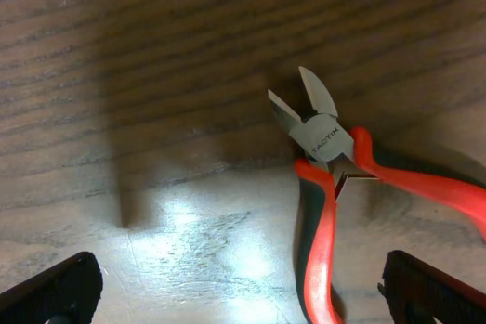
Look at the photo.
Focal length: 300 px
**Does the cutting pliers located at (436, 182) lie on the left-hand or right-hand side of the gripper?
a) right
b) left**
a

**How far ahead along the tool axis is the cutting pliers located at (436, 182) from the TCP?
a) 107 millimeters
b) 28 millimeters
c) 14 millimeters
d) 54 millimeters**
c

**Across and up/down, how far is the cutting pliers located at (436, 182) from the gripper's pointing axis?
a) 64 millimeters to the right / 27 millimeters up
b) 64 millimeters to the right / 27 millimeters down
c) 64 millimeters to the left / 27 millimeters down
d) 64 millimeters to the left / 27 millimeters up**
a

